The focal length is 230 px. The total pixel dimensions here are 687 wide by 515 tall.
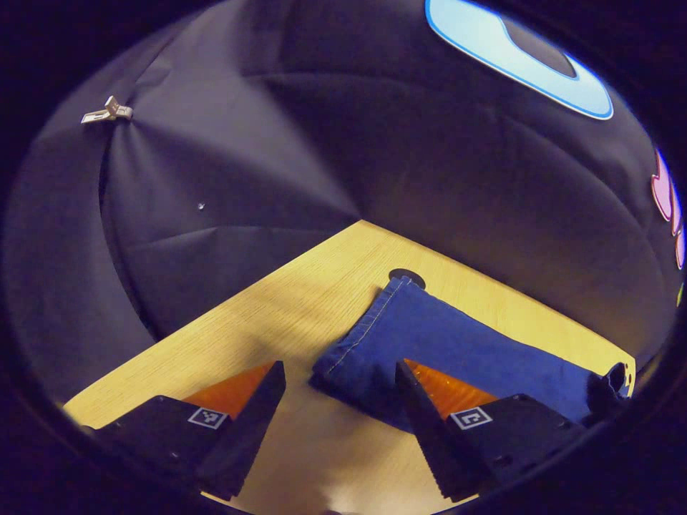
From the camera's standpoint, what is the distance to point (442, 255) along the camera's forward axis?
0.39 metres

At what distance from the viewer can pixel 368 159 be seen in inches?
13.22

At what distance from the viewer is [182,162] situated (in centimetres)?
30.2

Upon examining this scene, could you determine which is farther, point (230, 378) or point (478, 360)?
point (478, 360)

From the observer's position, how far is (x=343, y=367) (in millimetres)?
160

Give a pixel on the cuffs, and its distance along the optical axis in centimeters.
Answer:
(396, 292), 25.2 centimeters

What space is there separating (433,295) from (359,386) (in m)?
0.18

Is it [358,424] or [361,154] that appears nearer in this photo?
[358,424]

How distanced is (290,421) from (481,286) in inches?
13.50

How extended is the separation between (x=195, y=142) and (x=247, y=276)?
12.53 inches

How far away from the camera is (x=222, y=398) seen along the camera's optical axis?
8.2cm

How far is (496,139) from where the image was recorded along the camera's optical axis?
8.09 inches

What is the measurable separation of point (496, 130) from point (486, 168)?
0.07 metres

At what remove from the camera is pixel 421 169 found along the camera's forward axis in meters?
0.30

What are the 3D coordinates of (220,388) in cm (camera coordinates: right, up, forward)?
(-6.7, -8.1, 9.1)

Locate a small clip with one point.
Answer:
(109, 111)

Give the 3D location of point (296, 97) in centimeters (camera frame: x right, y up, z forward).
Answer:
(-7.6, 29.9, 28.3)

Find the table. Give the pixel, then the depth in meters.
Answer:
[255,322], 0.185 meters

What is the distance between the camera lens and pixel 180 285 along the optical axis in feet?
1.25

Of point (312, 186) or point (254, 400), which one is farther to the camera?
point (312, 186)
